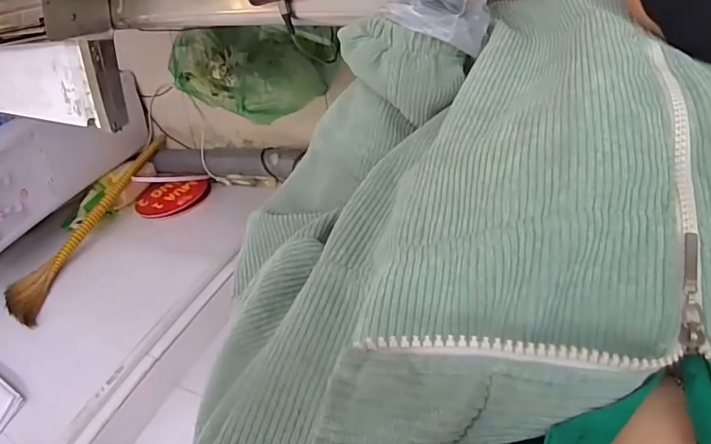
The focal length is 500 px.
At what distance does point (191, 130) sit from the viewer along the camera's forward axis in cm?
184.5

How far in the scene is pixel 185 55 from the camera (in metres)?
1.249

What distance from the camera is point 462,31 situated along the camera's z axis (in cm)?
31.1

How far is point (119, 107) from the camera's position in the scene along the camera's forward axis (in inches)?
25.08

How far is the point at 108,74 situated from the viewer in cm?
60.4

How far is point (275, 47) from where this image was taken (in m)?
1.284

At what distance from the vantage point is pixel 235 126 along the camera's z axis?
1.769 meters
